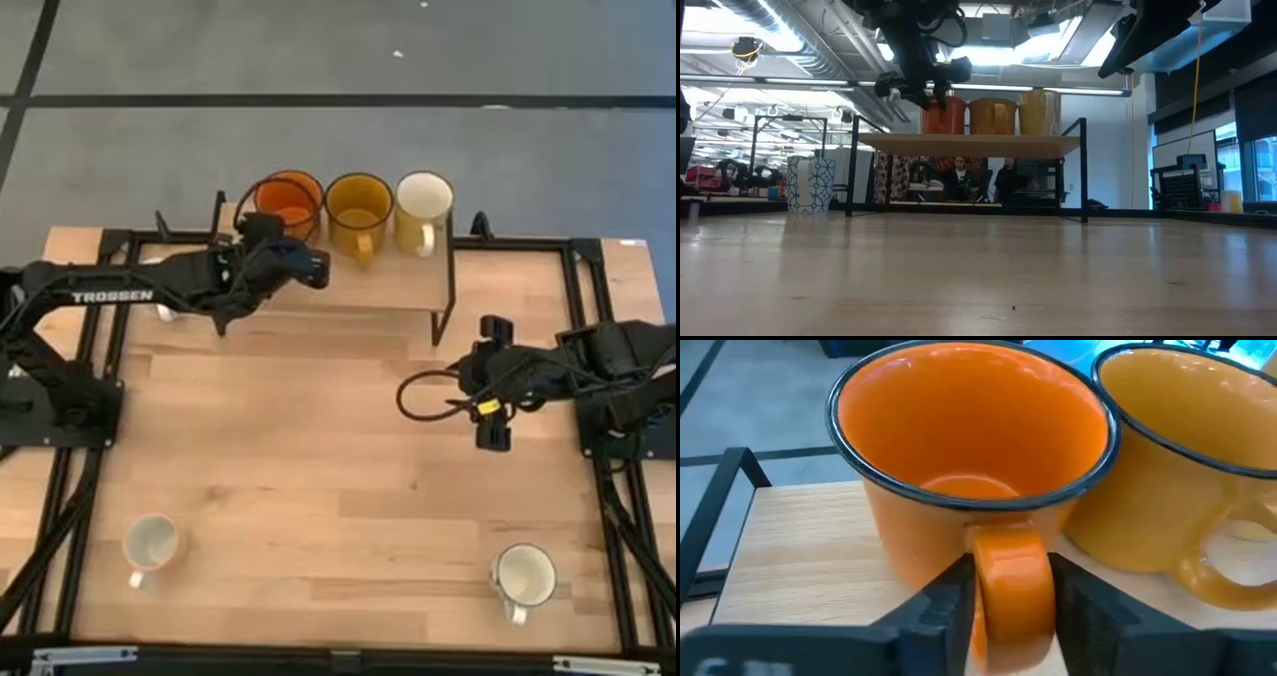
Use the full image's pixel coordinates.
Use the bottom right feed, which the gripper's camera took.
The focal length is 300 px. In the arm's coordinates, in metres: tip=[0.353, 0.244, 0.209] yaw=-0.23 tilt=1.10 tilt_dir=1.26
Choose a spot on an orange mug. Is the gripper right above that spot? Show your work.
Orange mug: pixel (960, 443)
Spot straight below the gripper: (1009, 563)
Offset right in the image ≈ -0.020 m
Offset up in the image ≈ 0.092 m
Image right, in the arm's axes = (cos(yaw), sin(yaw)) = (cos(-0.23), sin(-0.23)) = (0.974, -0.228)
Image up, in the arm's axes = (-sin(yaw), cos(yaw)) = (0.228, 0.974)
Move = offset right × image right + offset up × image up = -0.020 × (0.974, -0.228) + 0.092 × (0.228, 0.974) = (0.001, 0.094) m
Goal = tip + move = (0.353, 0.244) + (0.001, 0.094) = (0.354, 0.338) m
Length of the move = √(0.001² + 0.094²) = 0.094 m
Lined up (within 0.02 m)? 0.094 ≥ 0.02, so no
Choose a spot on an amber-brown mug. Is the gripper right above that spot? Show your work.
Amber-brown mug: pixel (1184, 461)
Spot straight below the gripper: (1009, 563)
Offset right in the image ≈ 0.075 m
Offset up in the image ≈ 0.043 m
Image right, in the arm's axes = (cos(yaw), sin(yaw)) = (cos(-0.23), sin(-0.23)) = (0.974, -0.228)
Image up, in the arm's axes = (-sin(yaw), cos(yaw)) = (0.228, 0.974)
Move = offset right × image right + offset up × image up = 0.075 × (0.974, -0.228) + 0.043 × (0.228, 0.974) = (0.083, 0.025) m
Goal = tip + move = (0.353, 0.244) + (0.083, 0.025) = (0.436, 0.269) m
Length of the move = √(0.083² + 0.025²) = 0.087 m
Lined up (within 0.02 m)? 0.087 ≥ 0.02, so no
